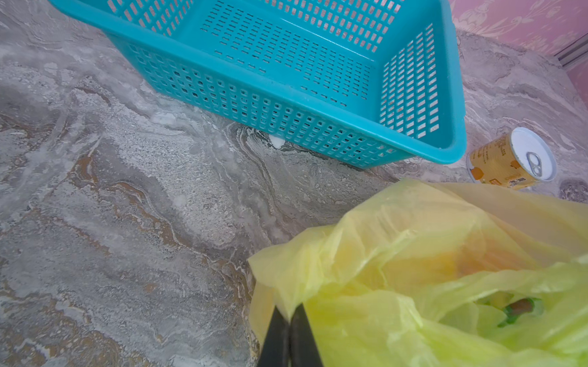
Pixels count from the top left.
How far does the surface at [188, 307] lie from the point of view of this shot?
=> It's 19.5 centimetres away.
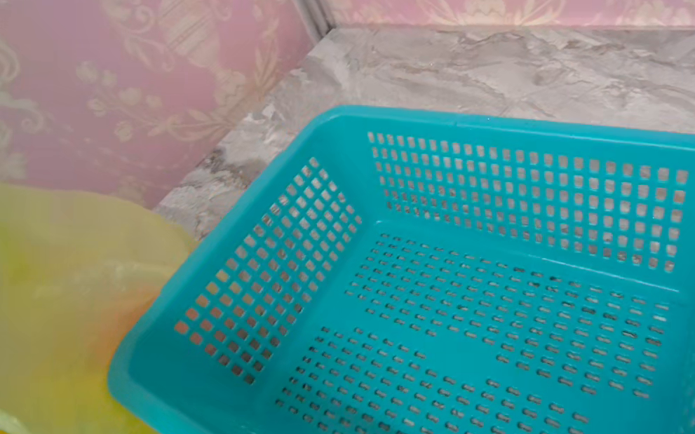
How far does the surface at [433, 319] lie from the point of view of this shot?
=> It's 36.8 centimetres away.
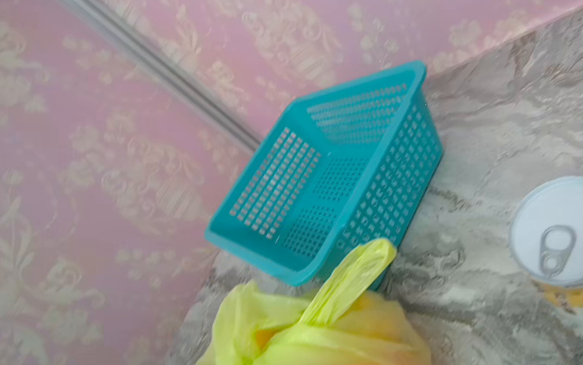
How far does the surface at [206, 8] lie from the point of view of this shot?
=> It's 74.0 centimetres away.
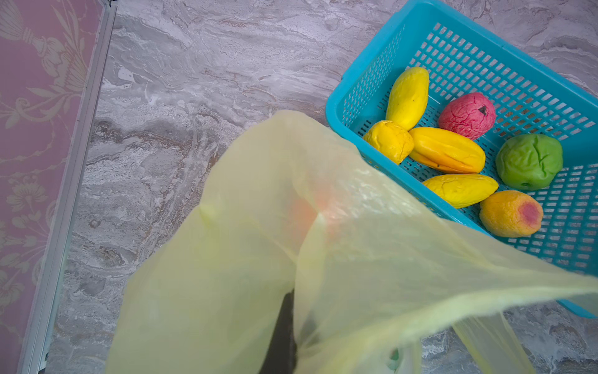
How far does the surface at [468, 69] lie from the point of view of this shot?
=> It's 32.7 centimetres away.
